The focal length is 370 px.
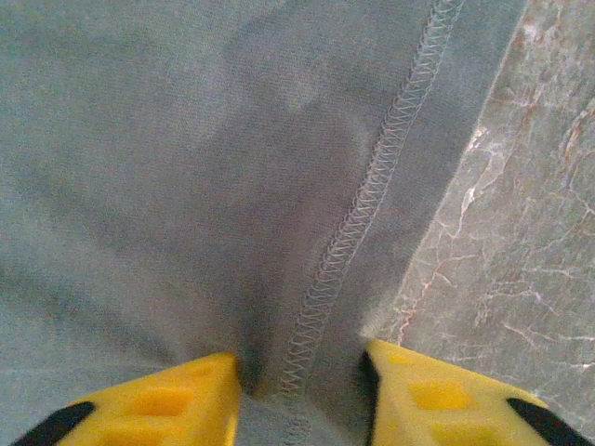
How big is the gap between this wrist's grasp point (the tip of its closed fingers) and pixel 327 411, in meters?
0.023

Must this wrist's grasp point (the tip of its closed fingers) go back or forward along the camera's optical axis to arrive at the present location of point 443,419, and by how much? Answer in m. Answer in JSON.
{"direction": "back", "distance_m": 0.036}

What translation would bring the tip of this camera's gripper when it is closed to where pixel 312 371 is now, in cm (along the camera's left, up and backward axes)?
(-0.4, -0.5, -0.5)

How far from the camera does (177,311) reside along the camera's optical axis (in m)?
0.096

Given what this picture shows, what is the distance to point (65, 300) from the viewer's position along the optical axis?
0.092m

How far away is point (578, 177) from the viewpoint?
0.100 m

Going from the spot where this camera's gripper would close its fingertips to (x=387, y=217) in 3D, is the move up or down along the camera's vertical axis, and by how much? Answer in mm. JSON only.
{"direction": "up", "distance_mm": 36}

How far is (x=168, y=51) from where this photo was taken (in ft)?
0.273

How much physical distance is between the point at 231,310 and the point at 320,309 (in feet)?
0.077

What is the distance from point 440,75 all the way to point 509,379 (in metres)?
0.095

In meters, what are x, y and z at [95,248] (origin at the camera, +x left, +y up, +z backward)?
(0.049, -0.006, -0.091)

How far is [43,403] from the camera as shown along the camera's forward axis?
0.099 metres

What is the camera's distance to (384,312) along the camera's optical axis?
0.103m

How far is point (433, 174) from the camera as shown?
0.312ft

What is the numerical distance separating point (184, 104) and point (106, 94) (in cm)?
1.8

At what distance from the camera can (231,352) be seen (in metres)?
0.100

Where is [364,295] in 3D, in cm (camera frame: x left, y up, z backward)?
(-1.9, -1.9, -9.8)

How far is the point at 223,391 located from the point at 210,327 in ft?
0.070

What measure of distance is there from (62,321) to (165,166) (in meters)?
0.048

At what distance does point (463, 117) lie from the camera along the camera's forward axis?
93 mm

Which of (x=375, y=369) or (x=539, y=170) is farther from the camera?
(x=539, y=170)

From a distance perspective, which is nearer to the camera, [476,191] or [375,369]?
[375,369]

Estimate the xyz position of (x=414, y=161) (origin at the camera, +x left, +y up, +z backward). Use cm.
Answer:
(-3.1, 1.6, -9.3)
